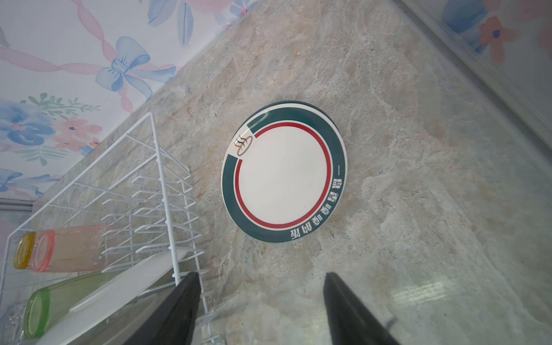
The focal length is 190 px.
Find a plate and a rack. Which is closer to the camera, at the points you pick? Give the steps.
Plate: at (284, 166), depth ~ 27.3 cm
Rack: at (142, 203), depth ~ 41.2 cm
Comparison: 27.3 < 41.2
Closer to the camera: plate
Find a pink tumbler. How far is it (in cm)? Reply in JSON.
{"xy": [67, 249], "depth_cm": 32.5}
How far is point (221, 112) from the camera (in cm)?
36.5
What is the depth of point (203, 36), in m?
0.436
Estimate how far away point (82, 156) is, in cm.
61.5
